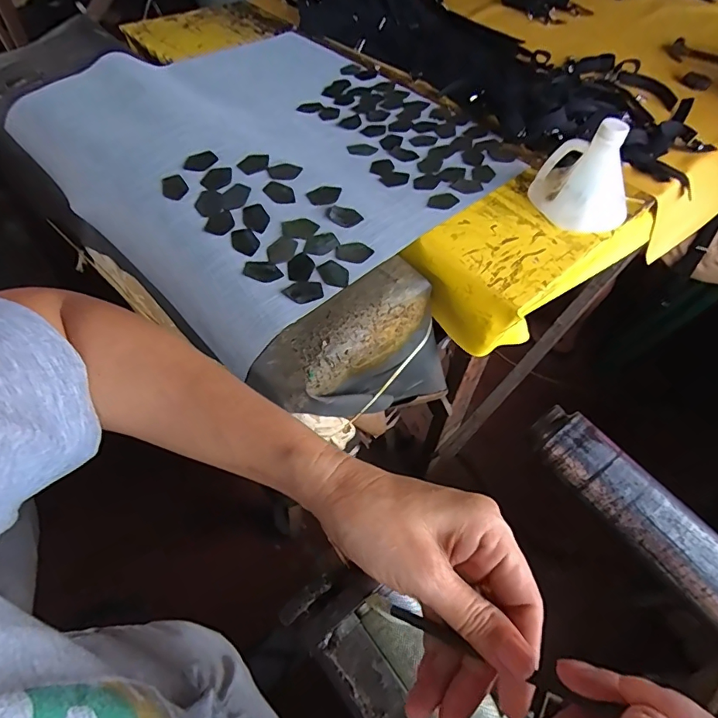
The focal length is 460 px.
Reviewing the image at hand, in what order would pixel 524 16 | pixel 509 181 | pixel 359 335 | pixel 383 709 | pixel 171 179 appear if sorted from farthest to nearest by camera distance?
pixel 524 16
pixel 509 181
pixel 171 179
pixel 359 335
pixel 383 709

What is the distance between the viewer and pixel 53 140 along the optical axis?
0.842m

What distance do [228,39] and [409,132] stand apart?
64.5cm

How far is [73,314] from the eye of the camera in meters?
0.275

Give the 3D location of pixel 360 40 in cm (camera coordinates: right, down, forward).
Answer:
(0.4, -80.2, 115.0)

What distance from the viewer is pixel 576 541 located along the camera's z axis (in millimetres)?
1034

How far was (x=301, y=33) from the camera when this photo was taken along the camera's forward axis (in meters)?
1.207

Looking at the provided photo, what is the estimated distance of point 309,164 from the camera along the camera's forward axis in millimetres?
773

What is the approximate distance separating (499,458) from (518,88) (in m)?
1.252

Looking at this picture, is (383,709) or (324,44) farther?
(324,44)

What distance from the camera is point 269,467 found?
236mm

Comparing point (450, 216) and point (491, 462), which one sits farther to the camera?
point (491, 462)

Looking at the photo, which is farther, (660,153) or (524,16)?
(524,16)

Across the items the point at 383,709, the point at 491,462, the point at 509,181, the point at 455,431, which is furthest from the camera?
the point at 491,462

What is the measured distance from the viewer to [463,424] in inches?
45.20

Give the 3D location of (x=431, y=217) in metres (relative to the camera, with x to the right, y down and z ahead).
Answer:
(0.120, -0.235, 0.755)

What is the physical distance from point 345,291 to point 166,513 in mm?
890

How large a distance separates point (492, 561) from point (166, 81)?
3.523 ft

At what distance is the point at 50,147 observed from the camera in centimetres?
84.0

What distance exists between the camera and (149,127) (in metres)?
0.809

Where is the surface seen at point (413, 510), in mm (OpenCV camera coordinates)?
(25, 70, 211)

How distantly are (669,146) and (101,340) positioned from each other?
107.8 cm

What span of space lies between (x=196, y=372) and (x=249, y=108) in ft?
2.614
